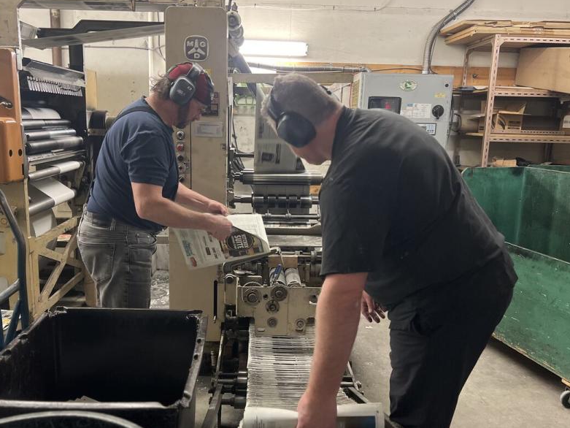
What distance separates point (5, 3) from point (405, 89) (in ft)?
9.77

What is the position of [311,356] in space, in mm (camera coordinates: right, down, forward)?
(112, 610, 1957)

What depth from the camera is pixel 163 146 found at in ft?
5.56

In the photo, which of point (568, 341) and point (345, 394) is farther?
point (568, 341)

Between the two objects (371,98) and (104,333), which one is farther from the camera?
(371,98)

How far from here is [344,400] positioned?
5.33 feet

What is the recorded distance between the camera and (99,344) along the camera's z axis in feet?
4.54

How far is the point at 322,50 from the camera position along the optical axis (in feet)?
14.6

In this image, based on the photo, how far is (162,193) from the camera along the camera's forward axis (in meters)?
1.84

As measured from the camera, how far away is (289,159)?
9.37ft

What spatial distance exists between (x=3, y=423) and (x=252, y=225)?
48.1 inches

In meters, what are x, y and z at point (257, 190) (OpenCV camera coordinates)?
(-0.17, -0.14, 2.82)

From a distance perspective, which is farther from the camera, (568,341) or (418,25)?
(418,25)

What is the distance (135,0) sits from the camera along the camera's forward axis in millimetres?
2243

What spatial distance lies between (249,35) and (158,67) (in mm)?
910

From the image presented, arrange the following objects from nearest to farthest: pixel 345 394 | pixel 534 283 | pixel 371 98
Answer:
pixel 345 394
pixel 534 283
pixel 371 98

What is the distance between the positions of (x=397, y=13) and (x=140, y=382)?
4.20 meters

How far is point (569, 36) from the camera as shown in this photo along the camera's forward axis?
13.2 ft

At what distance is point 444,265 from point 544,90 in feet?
12.4

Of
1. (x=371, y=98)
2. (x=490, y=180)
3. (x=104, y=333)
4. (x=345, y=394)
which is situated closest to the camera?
(x=104, y=333)

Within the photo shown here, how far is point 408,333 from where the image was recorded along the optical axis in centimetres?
124

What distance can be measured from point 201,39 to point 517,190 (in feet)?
7.20

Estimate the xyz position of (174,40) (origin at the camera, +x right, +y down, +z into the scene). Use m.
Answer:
(-0.55, -0.86, 2.24)
